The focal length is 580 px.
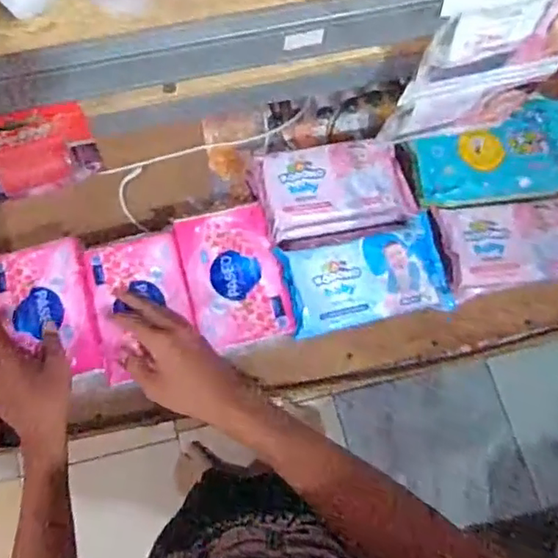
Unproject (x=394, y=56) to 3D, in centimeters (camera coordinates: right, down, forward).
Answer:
(7.4, -14.6, 37.6)

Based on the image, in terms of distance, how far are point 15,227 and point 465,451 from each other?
1.181 m

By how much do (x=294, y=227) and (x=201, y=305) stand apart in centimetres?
13.9

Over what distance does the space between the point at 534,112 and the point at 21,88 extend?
0.604 meters

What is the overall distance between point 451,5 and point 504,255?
17.31 inches

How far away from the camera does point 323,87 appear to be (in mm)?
405

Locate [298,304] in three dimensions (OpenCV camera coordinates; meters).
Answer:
(0.018, 0.025, 0.663)

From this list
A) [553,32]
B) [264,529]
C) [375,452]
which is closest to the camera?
[553,32]

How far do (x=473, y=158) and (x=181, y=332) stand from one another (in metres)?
0.380

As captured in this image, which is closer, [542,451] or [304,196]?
[304,196]

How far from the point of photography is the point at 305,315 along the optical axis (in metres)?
0.663

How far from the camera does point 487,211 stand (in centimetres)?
70.3

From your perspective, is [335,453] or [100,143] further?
[100,143]

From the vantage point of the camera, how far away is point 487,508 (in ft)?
5.009

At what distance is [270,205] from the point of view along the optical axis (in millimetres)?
676

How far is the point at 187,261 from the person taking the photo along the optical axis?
66.7 centimetres

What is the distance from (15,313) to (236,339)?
0.250 meters

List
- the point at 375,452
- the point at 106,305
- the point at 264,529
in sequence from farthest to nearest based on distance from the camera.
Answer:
1. the point at 375,452
2. the point at 106,305
3. the point at 264,529

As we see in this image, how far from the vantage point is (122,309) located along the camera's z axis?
647 mm

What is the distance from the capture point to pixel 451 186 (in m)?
0.684

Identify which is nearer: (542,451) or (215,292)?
(215,292)

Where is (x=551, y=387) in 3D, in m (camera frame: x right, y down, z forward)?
(0.648, 0.249, 1.570)

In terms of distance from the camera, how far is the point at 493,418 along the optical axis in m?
1.492
